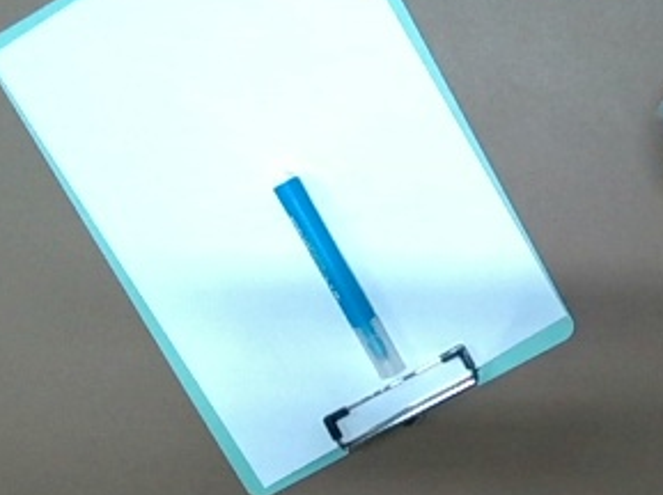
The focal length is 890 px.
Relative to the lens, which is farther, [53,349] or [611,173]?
[53,349]

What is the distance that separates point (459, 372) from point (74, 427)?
0.777 feet

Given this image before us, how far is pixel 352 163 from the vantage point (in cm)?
51.3

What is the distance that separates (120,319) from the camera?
0.542 meters

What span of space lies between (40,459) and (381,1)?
1.123 feet

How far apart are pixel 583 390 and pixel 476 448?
73 millimetres

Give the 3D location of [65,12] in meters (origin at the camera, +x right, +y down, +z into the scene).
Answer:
(-0.148, -0.131, 0.524)

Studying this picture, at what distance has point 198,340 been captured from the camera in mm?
536

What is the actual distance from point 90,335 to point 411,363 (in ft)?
0.631

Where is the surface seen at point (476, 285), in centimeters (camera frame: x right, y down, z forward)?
(8.5, 2.2, 51.2)

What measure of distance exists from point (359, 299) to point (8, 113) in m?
0.228

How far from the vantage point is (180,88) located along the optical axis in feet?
1.709

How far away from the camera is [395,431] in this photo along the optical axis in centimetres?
52.9

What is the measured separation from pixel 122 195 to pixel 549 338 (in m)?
0.262

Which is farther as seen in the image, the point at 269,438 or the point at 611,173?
the point at 269,438

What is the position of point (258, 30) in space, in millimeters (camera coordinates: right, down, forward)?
(-40, -121, 512)

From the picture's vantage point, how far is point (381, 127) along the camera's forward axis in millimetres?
510

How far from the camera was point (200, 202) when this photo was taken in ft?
1.728

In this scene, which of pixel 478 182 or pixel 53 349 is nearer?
pixel 478 182

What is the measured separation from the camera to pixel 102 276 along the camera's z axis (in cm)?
54.0

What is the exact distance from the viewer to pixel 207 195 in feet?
1.724
